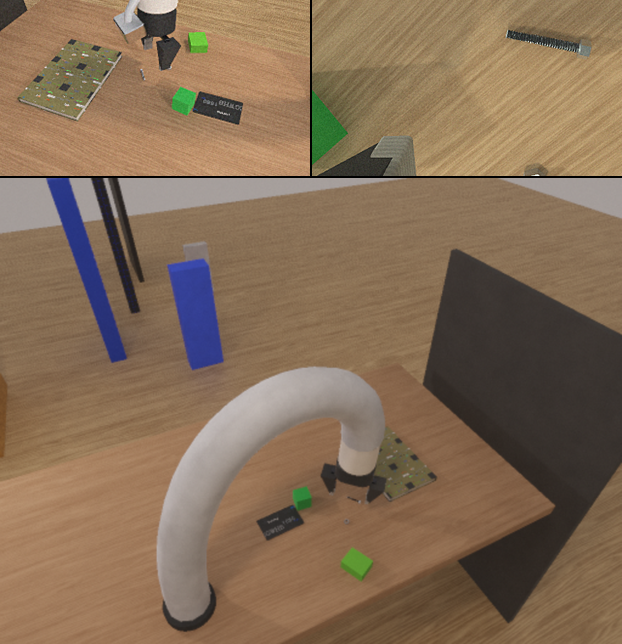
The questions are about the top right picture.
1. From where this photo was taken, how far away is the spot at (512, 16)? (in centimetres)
The depth is 12.0 cm.
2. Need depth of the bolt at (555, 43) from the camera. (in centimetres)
Close to 11.7 cm.
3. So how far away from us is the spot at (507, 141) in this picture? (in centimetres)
Estimated at 13.6 cm.
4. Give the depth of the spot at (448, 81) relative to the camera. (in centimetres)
I'd estimate 13.2 cm.
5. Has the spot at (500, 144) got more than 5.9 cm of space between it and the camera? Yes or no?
yes
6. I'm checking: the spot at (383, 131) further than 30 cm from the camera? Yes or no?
no
